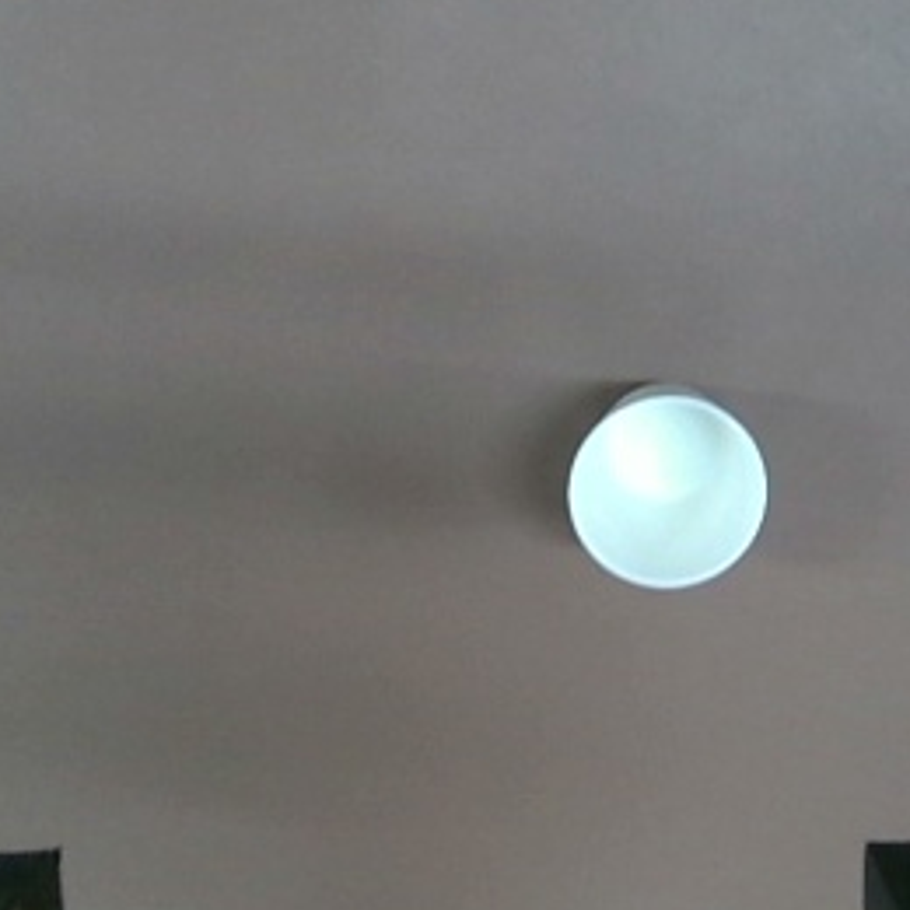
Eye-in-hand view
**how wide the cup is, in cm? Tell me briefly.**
Probably around 8.3cm.

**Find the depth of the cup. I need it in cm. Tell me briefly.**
Looks like 59.0cm.

